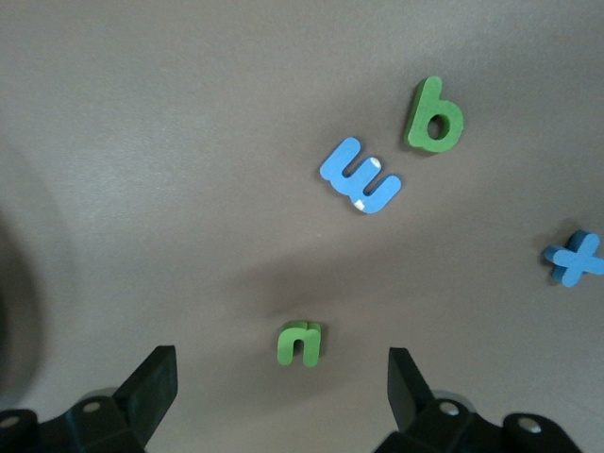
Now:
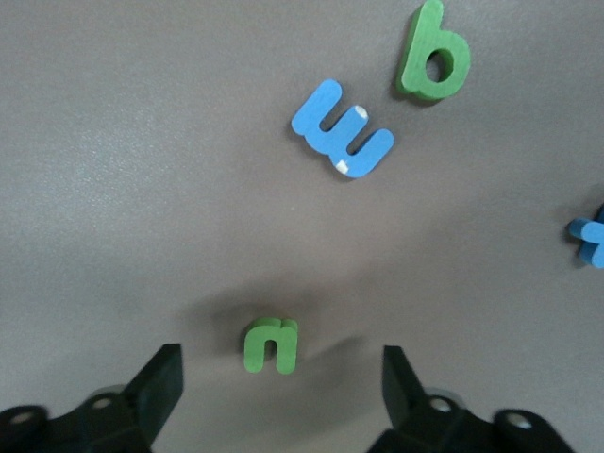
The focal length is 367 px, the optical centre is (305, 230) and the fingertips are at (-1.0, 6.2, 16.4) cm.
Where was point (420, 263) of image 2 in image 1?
[421, 280]
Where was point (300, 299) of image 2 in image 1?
[323, 307]
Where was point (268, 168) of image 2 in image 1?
[300, 203]
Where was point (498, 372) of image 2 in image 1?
[485, 369]
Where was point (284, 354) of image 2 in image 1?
[309, 350]
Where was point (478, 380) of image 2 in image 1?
[469, 376]
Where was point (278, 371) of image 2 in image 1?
[304, 364]
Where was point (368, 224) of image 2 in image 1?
[379, 248]
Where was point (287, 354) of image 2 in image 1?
[312, 351]
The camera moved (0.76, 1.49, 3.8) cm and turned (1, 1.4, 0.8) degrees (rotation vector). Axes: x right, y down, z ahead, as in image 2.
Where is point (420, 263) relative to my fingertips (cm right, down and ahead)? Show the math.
Match in image 1: (421, 280)
Lens distortion: small
Corrected for the turn = (421, 280) rotated by (-1, -1.4, -0.8) degrees = (412, 285)
Parallax in y = 285 - 263 = 22 px
Pixels from centre = 285 - 230 = 55 px
Depth = (focal length * move down - pixels from centre * move ahead) / parallax = (367 * 1.49 - 55 * 3.8) / 22 = (546.83 - 209) / 22 = 337.83 / 22 = 15.4 cm
Right of the camera = (x - centre x) * depth / focal length = (420 - 305) * 15.4 / 367 = 4.8 cm
Down from the camera = (y - centre y) * depth / focal length = (263 - 230) * 15.4 / 367 = 1.4 cm
From the fingertips = (right, down, depth) - fingertips = (4.8, 1.4, 15.4) - (-1.0, 6.2, 16.4) = (5.8, -4.8, -1.0) cm
If I closed now, would that point be between the fingertips? no
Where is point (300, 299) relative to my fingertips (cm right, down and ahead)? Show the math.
Match in image 1: (323, 307)
Lens distortion: small
Corrected for the turn = (323, 307) rotated by (-1, -1.4, -0.8) degrees = (315, 313)
Parallax in x = 315 - 300 = 15 px
Pixels from centre = 315 - 305 = 10 px
Depth = (focal length * move right - pixels from centre * move ahead) / parallax = (367 * 0.76 - 10 * 3.8) / 15 = (278.92 - 38) / 15 = 240.92 / 15 = 16.1 cm
Right of the camera = (x - centre x) * depth / focal length = (300 - 305) * 16.1 / 367 = -0.2 cm
Down from the camera = (y - centre y) * depth / focal length = (299 - 230) * 16.1 / 367 = 3.0 cm
From the fingertips = (right, down, depth) - fingertips = (-0.2, 3.0, 16.1) - (-1.0, 6.2, 16.4) = (0.8, -3.2, -0.3) cm
If I closed now, would that point be between the fingertips? no
